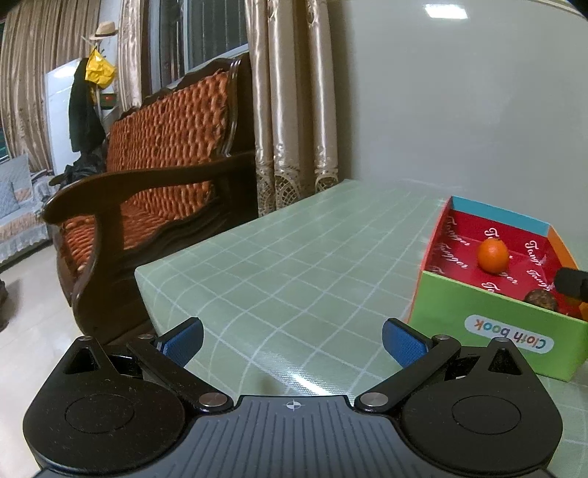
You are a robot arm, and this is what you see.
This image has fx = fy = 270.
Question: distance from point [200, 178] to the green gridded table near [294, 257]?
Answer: 42.1 centimeters.

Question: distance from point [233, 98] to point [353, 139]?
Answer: 36.1 centimeters.

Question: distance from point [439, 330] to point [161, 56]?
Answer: 205.0 centimeters.

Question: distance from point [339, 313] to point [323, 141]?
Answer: 52.6 centimeters.

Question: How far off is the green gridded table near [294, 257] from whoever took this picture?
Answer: 31.4 centimeters.

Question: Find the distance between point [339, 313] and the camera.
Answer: 22.4 centimeters.

